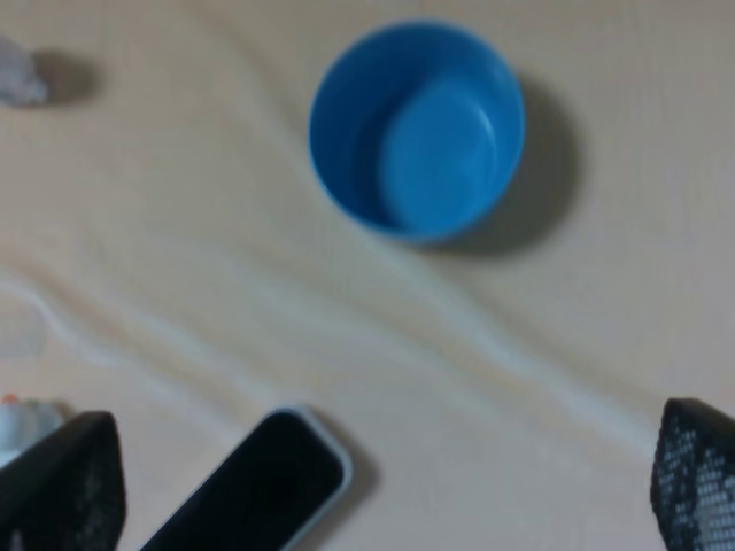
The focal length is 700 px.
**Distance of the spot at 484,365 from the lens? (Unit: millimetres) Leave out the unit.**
397

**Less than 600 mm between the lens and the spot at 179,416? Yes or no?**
Yes

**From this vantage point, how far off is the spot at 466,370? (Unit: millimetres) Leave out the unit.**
398

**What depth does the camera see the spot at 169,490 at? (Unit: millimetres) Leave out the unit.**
417

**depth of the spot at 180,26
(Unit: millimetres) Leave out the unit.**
458

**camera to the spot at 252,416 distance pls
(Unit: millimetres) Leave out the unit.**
415

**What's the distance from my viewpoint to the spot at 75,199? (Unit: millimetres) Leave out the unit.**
454

